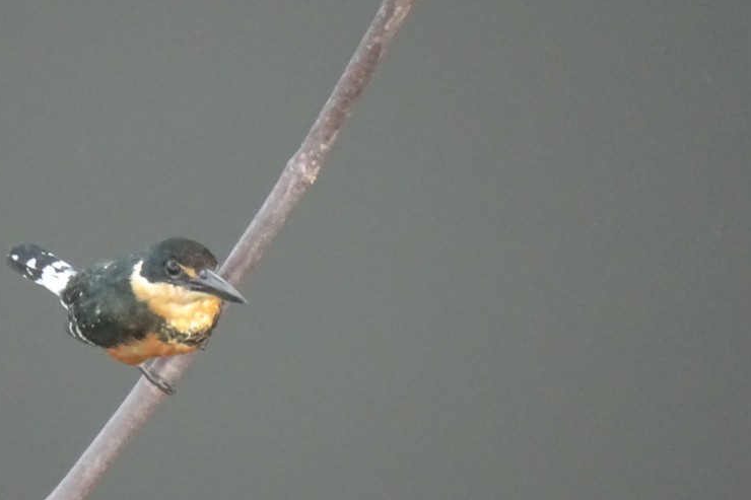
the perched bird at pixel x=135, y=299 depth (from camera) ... 907 mm
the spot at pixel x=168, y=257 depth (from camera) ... 892 mm
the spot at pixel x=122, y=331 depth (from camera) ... 917 mm
